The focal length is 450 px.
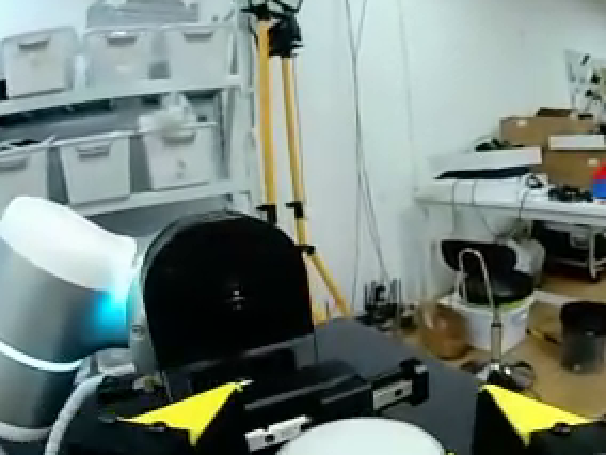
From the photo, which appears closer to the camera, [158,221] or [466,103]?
[158,221]

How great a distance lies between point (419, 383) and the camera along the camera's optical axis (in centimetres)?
18.3

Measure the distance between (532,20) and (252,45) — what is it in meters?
2.519

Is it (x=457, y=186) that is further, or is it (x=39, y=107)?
(x=457, y=186)

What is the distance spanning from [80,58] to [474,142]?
2.365m

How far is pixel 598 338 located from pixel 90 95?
2.196m

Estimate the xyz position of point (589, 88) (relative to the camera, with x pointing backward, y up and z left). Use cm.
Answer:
(-326.2, 127.6, -249.8)

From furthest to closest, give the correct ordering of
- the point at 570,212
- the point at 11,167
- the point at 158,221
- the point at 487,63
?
the point at 487,63 > the point at 158,221 > the point at 570,212 > the point at 11,167

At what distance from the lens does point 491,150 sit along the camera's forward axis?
77.92 inches

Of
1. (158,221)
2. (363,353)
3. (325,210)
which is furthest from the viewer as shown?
(325,210)

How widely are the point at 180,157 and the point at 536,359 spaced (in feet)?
5.750

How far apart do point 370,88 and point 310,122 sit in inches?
16.72

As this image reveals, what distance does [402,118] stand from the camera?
8.256ft

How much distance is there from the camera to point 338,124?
2.349 meters

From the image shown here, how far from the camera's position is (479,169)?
6.617ft

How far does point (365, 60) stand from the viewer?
2.376 m

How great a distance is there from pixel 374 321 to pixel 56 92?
2008 mm

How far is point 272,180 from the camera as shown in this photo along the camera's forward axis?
67.44 inches

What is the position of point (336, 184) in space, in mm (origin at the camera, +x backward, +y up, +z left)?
(-2391, 228, -175)

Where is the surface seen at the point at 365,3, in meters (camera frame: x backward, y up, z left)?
(-2.332, 1.286, -0.324)

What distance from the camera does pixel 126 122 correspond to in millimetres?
1767

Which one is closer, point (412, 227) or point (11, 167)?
point (11, 167)

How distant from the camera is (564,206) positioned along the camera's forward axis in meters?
1.584
